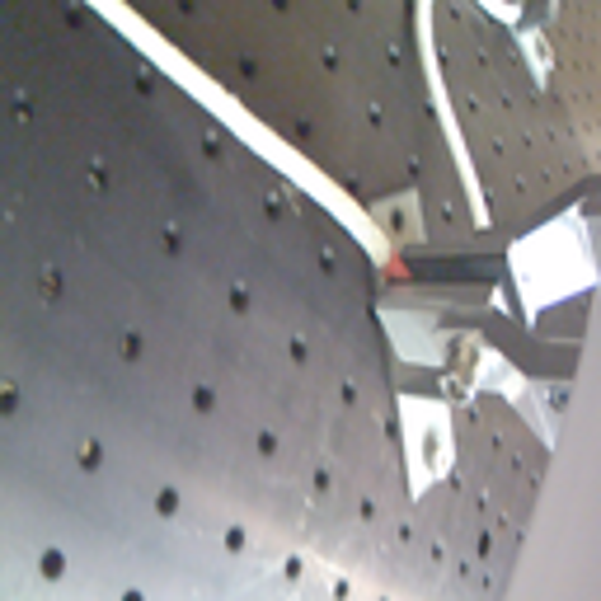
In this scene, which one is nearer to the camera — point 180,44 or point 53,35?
point 53,35

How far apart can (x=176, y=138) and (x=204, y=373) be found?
0.166 feet

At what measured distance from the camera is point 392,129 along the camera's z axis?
184 millimetres

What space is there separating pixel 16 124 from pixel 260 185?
72 millimetres

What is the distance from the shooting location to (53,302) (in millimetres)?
114

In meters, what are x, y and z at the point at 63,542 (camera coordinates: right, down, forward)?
(-0.060, 0.047, 0.112)

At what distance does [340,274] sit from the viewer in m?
0.167

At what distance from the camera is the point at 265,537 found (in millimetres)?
147

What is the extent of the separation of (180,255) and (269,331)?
33mm

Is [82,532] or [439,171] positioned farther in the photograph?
[439,171]

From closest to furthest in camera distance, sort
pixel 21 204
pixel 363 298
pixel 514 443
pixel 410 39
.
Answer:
pixel 21 204
pixel 363 298
pixel 410 39
pixel 514 443

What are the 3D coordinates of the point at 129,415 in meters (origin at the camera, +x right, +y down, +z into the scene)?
(-0.044, 0.023, 0.124)

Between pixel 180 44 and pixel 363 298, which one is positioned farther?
pixel 363 298

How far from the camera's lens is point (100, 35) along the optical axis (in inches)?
4.75

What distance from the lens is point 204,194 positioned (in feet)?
0.454

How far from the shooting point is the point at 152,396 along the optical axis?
128 mm

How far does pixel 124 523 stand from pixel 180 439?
0.078ft

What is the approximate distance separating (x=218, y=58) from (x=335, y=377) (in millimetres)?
86

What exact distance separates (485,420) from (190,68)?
0.173m

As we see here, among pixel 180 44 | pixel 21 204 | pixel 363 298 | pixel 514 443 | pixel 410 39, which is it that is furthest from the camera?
pixel 514 443

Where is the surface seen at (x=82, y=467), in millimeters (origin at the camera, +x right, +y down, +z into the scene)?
(-55, 32, 116)

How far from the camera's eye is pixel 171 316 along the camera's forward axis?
132 mm

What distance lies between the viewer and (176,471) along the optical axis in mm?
131
